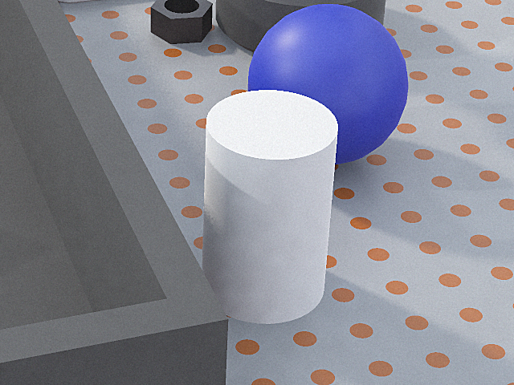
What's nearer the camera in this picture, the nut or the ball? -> the ball
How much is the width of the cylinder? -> 4.5 cm
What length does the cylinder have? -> 8.4 cm
